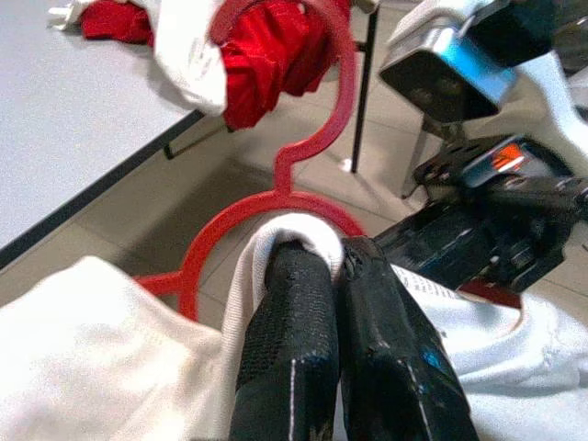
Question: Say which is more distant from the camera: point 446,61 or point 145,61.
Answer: point 145,61

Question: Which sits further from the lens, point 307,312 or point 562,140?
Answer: point 562,140

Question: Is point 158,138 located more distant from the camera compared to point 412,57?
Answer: yes

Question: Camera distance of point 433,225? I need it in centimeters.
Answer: approx. 14.7 cm

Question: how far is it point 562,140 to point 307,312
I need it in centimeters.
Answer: approx. 13.0 cm

